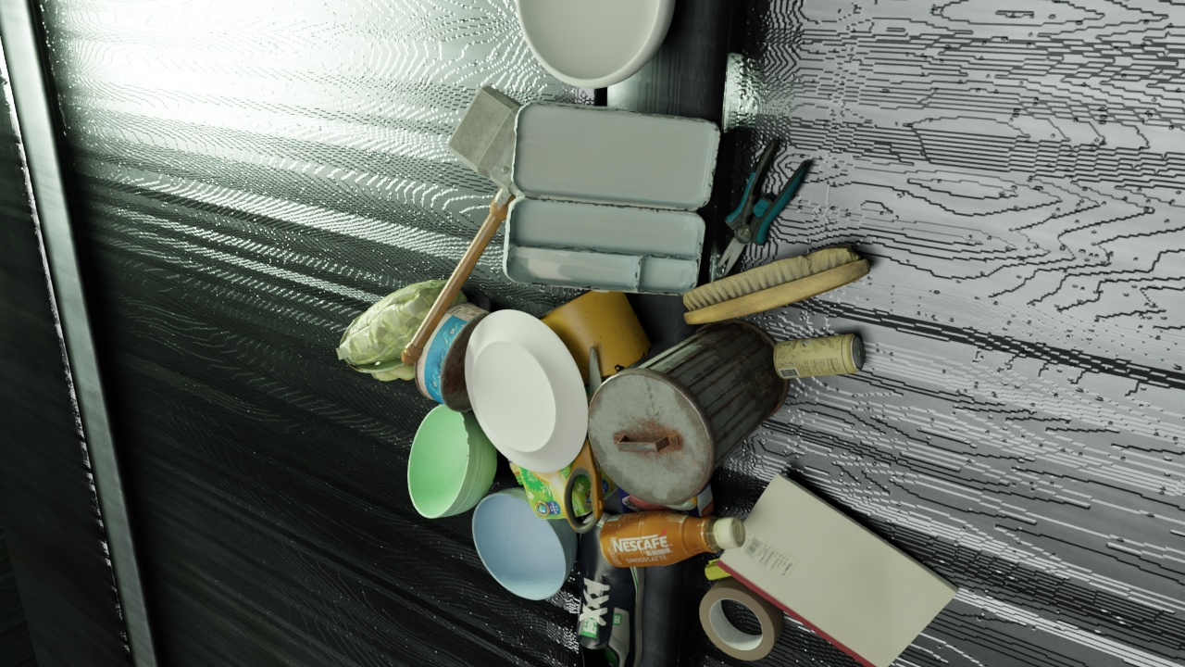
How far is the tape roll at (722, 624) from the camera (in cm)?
98.9
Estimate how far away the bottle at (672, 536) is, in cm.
92.1
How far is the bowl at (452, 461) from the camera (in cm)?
113.4
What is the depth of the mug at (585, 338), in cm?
94.3
